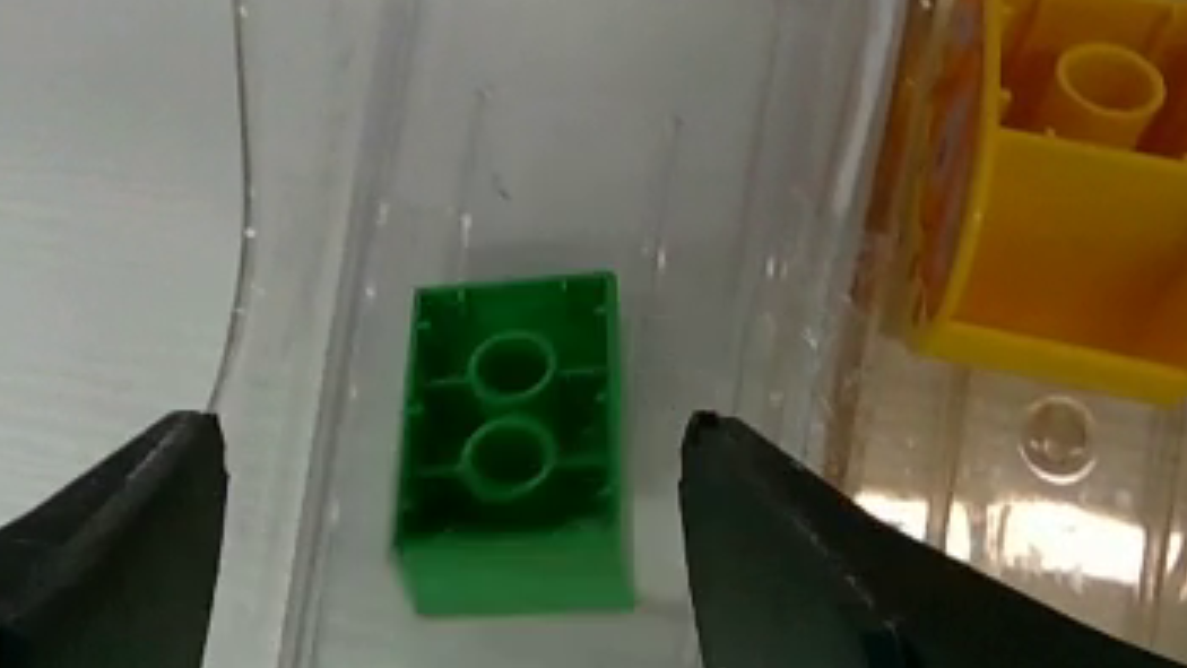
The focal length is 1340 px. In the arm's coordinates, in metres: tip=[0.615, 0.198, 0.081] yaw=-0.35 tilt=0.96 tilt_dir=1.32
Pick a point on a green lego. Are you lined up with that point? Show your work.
Green lego: pixel (513, 381)
Spot straight below the gripper: (487, 432)
Gap right in the picture ≈ 0.003 m
Gap up in the picture ≈ 0.007 m
Picture right, in the arm's axes = (cos(yaw), sin(yaw)) = (cos(-0.35), sin(-0.35)) = (0.939, -0.343)
Picture up, in the arm's axes = (-sin(yaw), cos(yaw)) = (0.343, 0.939)
Move = gap right · picture right + gap up · picture up = 0.003 · (0.939, -0.343) + 0.007 · (0.343, 0.939) = (0.005, 0.006) m
New position = tip + move = (0.615, 0.198) + (0.005, 0.006) = (0.620, 0.204) m
Length of the move = √(0.005² + 0.006²) = 0.008 m
Lined up (within 0.02 m)? 0.008 < 0.02, so yes
